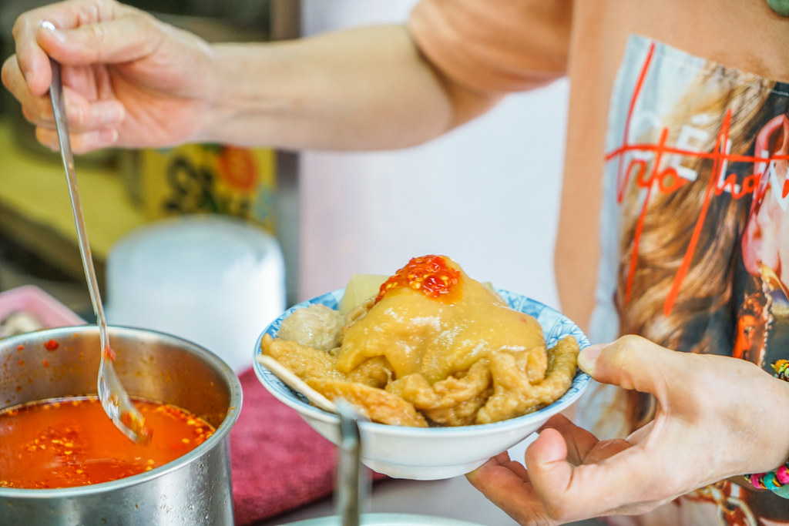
**Pick the nearer of the blue and white ceramic bowl at x=434, y=440 and the metal utensil handle at x=75, y=195.
A: the blue and white ceramic bowl
B: the metal utensil handle**
A

**From the image, estimate how long the bowl rim at x=411, y=430 really is.
A: 0.069 meters
B: 0.141 meters**
B

**Distance of the bowl of food held in hand at x=427, y=366 from the lens?
A: 1.693 meters
B: 0.908 meters
C: 0.487 meters
D: 3.156 meters**
C

